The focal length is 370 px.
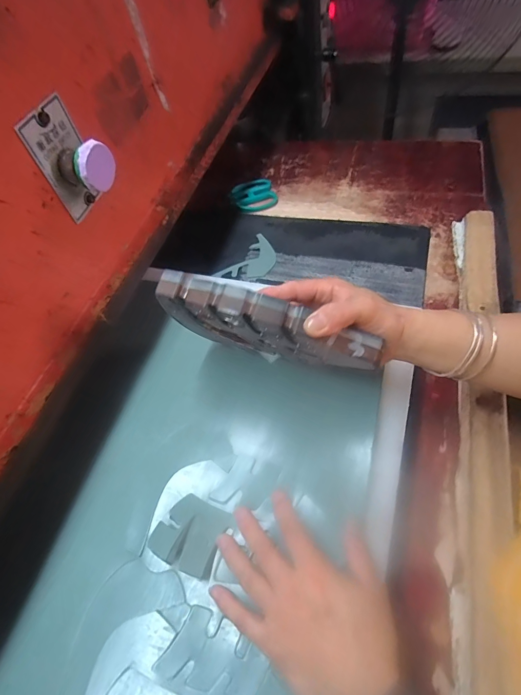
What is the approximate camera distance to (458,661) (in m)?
0.287

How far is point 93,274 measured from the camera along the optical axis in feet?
1.271

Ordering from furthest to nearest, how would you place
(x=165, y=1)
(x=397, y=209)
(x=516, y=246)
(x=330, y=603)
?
(x=516, y=246)
(x=397, y=209)
(x=165, y=1)
(x=330, y=603)

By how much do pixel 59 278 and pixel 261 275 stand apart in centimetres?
27.7

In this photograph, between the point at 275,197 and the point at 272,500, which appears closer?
the point at 272,500

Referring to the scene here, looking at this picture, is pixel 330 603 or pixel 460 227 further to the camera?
pixel 460 227

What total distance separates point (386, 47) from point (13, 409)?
5.144 ft

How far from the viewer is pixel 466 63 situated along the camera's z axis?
4.349ft

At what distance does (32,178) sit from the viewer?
308mm

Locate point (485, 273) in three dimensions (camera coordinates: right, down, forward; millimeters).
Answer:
(292, -96, 485)

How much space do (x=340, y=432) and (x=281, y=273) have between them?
275mm

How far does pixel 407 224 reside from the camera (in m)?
0.575

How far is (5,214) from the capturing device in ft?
0.949

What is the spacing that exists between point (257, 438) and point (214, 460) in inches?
1.79

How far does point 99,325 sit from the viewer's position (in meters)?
0.386

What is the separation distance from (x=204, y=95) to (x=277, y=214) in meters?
0.202

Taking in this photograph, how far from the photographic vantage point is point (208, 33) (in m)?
0.543

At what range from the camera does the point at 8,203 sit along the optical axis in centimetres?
29.0

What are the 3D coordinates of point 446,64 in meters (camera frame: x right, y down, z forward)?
(0.666, -1.013, 1.342)

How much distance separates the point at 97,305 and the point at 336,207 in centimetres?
42.2

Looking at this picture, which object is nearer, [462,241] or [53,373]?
[53,373]

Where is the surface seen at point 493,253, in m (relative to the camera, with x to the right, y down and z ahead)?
(0.305, -0.123, 0.490)

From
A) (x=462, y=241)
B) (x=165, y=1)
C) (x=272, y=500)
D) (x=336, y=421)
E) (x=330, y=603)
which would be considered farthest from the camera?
(x=462, y=241)
